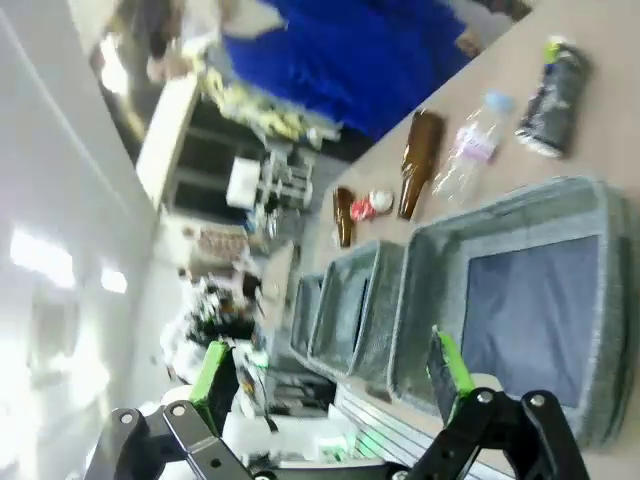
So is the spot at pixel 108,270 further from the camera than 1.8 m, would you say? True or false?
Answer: True.
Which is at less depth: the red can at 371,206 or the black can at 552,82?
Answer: The black can.
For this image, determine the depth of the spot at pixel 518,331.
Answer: Roughly 0.35 m.
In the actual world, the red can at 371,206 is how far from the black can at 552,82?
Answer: Roughly 0.50 m.
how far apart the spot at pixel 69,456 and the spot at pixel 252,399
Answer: Roughly 2.17 m.
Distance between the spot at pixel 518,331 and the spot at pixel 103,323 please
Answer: Roughly 4.32 m.
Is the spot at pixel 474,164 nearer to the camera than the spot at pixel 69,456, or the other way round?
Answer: The spot at pixel 474,164.
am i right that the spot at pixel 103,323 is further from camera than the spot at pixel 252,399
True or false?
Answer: True.
